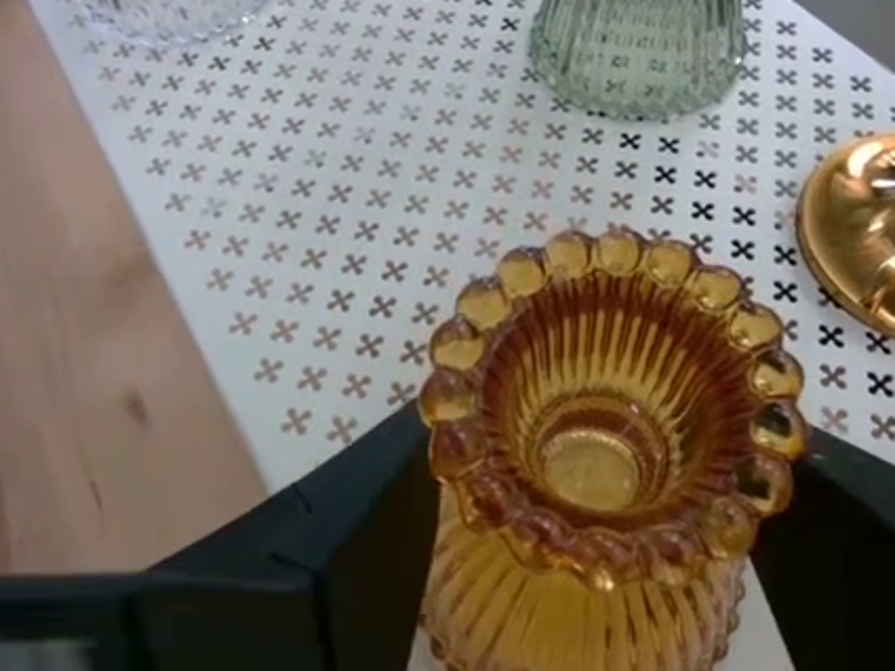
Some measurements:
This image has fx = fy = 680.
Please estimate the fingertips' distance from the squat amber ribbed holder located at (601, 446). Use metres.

0.005 m.

